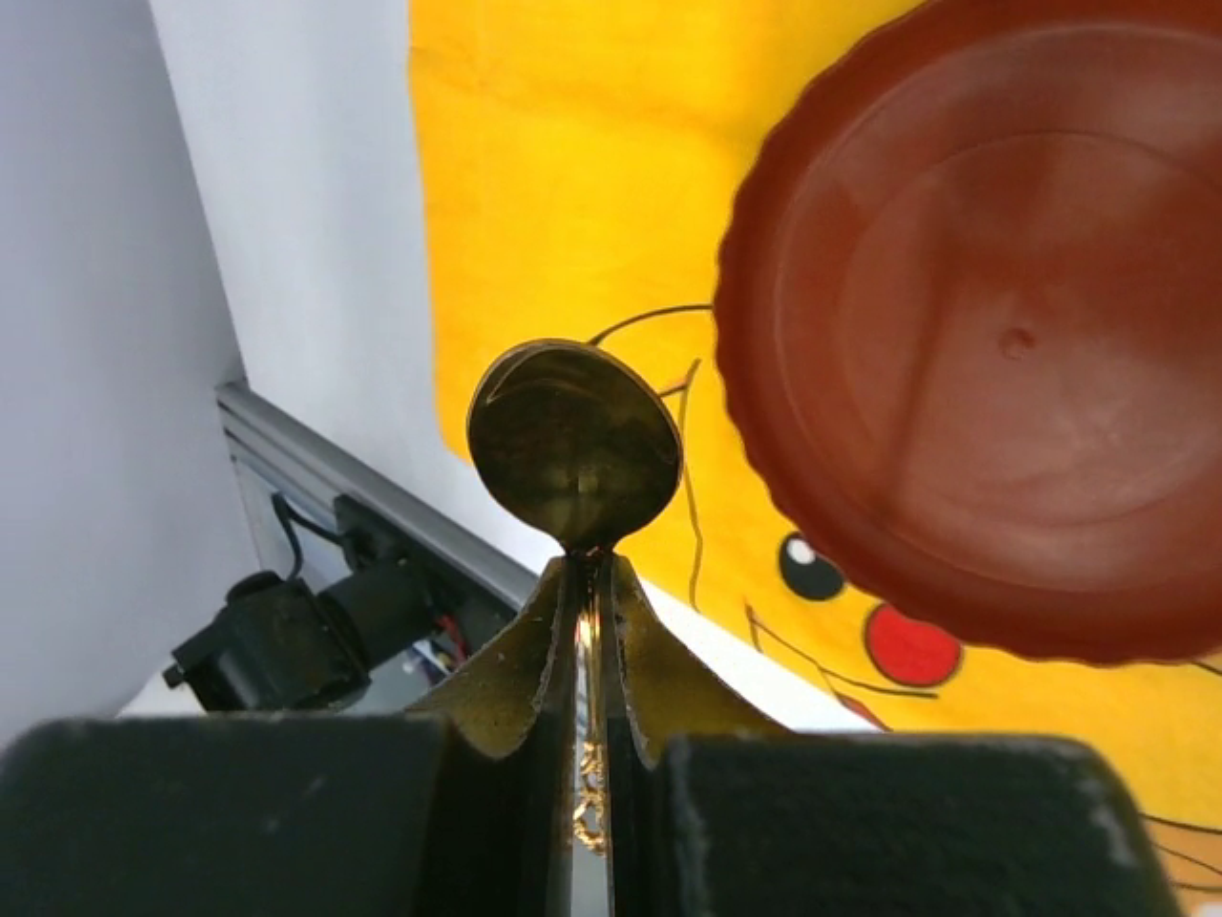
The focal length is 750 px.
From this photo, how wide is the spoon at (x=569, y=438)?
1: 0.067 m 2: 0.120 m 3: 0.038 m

3

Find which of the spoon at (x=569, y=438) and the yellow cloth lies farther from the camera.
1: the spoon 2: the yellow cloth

2

